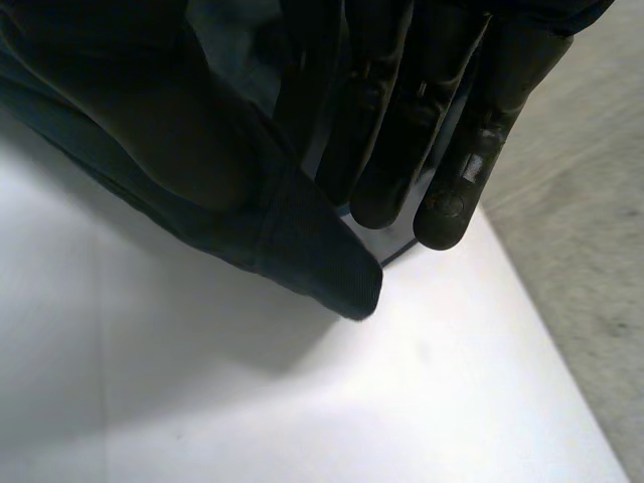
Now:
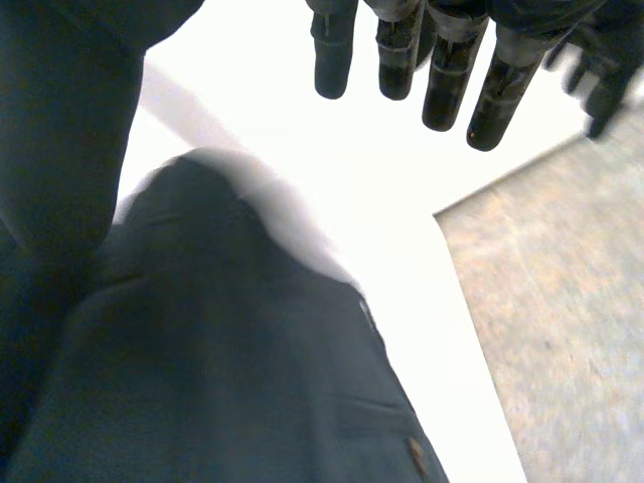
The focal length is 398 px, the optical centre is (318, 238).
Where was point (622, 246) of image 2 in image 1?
out of view
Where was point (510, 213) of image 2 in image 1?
out of view
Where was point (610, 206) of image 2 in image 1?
out of view
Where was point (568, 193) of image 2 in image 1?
out of view
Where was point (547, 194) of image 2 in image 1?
out of view
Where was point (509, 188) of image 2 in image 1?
out of view
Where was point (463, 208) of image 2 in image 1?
out of view
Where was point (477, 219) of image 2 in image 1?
out of view
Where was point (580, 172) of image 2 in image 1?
out of view
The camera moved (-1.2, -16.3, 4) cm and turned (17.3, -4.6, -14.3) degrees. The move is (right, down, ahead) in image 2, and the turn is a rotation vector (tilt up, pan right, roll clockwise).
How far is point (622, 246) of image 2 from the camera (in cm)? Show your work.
Match in image 1: out of view, so can't triangulate
Depth ≈ 61.3 cm
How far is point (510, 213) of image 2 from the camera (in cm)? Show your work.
Match in image 1: out of view, so can't triangulate
Depth ≈ 77.8 cm
